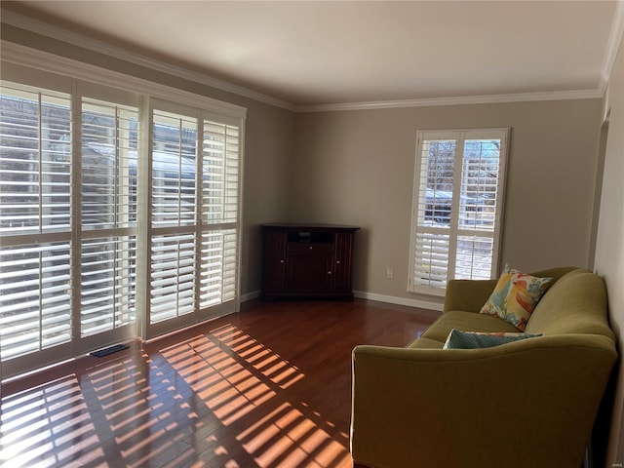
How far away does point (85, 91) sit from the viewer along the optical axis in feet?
11.1

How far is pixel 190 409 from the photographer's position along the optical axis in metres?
2.78

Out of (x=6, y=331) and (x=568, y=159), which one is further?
(x=568, y=159)

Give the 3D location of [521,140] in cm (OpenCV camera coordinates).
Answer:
(217, -97, 479)

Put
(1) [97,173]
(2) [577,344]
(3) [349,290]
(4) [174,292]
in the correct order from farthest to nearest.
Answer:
(3) [349,290] → (4) [174,292] → (1) [97,173] → (2) [577,344]

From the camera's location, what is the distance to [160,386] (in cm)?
307

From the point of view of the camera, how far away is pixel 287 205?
613 cm

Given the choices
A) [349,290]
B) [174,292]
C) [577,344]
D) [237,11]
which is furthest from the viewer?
[349,290]

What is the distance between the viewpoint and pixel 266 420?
2.70 m

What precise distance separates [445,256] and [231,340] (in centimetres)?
258

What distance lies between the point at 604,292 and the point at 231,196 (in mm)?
3455

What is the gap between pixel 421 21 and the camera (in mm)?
2844

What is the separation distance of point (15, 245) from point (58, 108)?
0.98 metres

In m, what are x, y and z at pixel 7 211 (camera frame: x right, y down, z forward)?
(-1.96, -0.15, 2.97)

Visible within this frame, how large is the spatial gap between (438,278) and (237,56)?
3222mm

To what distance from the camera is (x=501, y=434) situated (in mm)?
1800

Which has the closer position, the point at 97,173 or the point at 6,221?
the point at 6,221

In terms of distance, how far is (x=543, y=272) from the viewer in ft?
11.6

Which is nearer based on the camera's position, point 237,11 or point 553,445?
point 553,445

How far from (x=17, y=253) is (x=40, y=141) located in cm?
76

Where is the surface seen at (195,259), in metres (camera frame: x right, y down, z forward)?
(-1.11, 0.25, 4.39)

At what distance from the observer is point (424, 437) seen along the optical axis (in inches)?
75.2

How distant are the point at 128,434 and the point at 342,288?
11.2 feet
